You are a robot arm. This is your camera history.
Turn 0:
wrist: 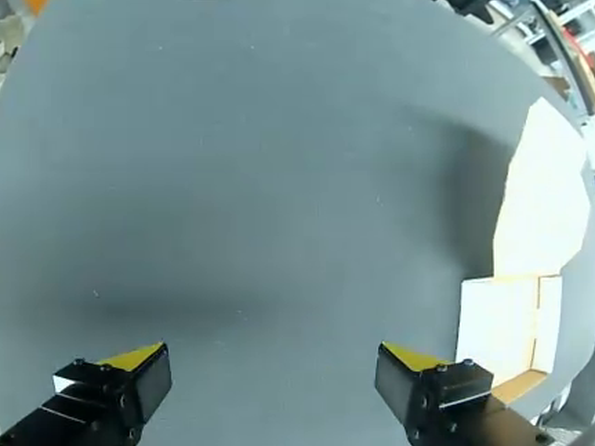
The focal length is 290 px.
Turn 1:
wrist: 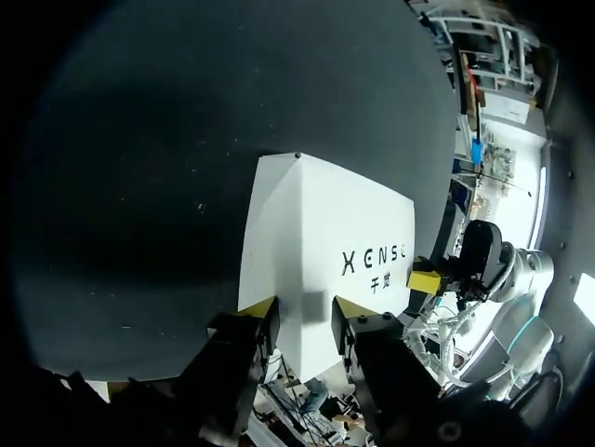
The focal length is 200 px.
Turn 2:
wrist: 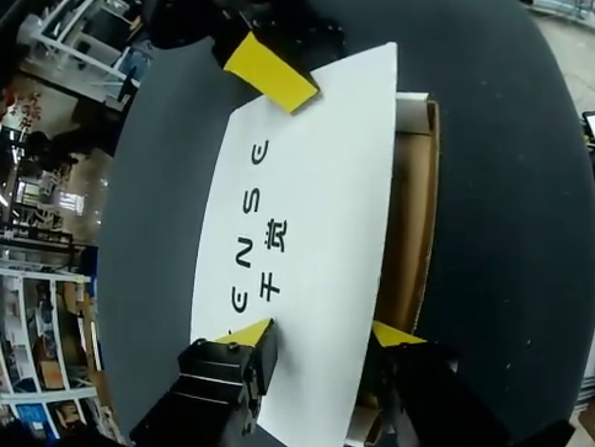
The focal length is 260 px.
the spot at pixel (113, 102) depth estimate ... 198.3 cm.
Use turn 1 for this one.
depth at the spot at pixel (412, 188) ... 30.4 cm.
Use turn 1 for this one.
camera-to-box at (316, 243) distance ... 10.8 cm.
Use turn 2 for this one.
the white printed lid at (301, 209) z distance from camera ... 11.8 cm.
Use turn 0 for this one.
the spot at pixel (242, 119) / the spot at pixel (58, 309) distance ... 21.5 cm.
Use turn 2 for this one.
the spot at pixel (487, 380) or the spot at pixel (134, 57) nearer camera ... The spot at pixel (487, 380).
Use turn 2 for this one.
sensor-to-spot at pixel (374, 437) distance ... 11.2 cm.
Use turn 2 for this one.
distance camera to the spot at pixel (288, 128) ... 13.1 cm.
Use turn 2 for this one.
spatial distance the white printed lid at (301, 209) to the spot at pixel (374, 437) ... 14.2 cm.
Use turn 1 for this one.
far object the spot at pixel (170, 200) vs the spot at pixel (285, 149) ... The spot at pixel (285, 149).
